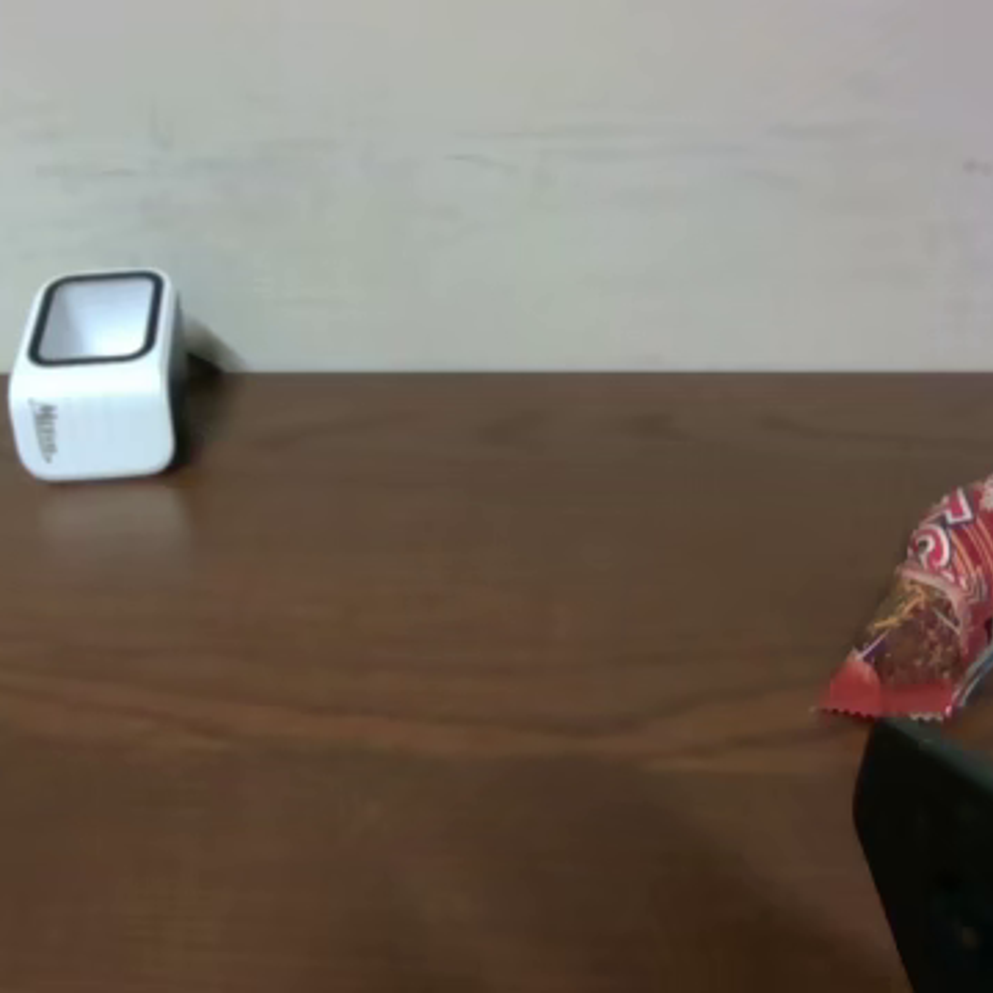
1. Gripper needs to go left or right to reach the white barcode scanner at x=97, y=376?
left
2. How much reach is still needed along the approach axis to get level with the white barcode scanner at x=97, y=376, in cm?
39.4cm
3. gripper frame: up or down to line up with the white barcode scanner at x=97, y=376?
down
